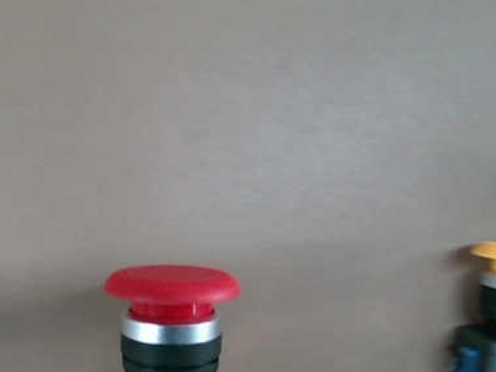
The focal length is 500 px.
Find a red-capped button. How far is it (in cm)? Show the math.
Location: (166, 294)
Edge pixels: (109, 294), (238, 294)
Size in the image = 238 − 109 = 129 px
Real size ≈ 3.7 cm
Distance = focal length × real size / size in the image = 500 × 3.7 / 129 = 14.3 cm
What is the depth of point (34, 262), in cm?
22.1
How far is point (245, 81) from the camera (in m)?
0.213
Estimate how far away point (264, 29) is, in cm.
21.1
